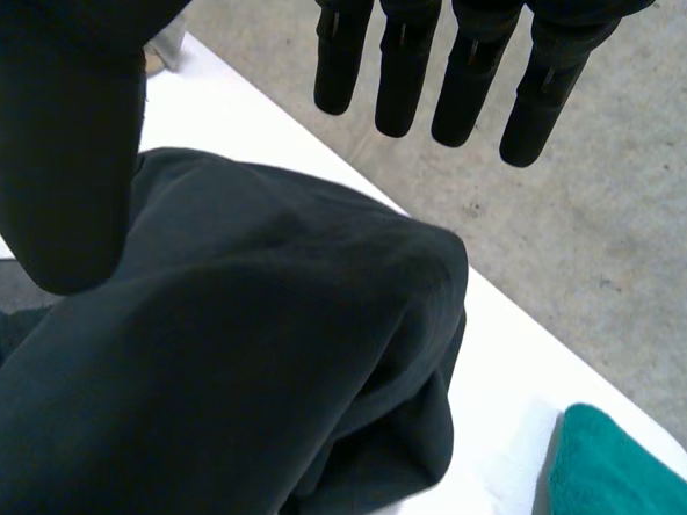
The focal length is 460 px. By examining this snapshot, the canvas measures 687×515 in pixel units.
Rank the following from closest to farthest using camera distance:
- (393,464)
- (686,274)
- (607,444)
(393,464)
(607,444)
(686,274)

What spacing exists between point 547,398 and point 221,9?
0.78 meters

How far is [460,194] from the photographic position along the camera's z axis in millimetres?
692

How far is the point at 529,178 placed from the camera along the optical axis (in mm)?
641

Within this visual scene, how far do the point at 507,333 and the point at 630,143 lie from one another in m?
0.28

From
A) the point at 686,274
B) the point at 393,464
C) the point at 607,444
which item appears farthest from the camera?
the point at 686,274

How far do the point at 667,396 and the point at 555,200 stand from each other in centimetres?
30.6

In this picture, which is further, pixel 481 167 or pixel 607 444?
pixel 481 167

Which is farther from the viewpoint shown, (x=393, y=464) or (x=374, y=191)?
(x=374, y=191)

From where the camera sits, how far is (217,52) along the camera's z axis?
2.640ft

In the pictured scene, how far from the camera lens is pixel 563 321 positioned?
0.67 meters

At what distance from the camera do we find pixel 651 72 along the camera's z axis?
54.8 centimetres

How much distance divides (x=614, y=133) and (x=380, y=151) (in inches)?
12.53

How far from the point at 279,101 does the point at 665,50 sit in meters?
0.54

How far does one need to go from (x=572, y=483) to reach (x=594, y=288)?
35.1 centimetres

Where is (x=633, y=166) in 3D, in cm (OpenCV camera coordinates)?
(36.4, -11.5, 58.1)

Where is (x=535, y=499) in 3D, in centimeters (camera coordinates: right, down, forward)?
(16.1, 20.4, 38.7)

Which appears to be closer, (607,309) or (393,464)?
(393,464)

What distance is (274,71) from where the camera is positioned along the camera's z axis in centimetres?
76.3

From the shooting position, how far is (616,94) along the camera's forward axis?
57.0cm

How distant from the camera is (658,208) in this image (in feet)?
1.90

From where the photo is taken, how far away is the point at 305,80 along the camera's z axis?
2.434 ft

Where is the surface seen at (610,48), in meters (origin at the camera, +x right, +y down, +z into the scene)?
(0.325, -0.255, 0.561)
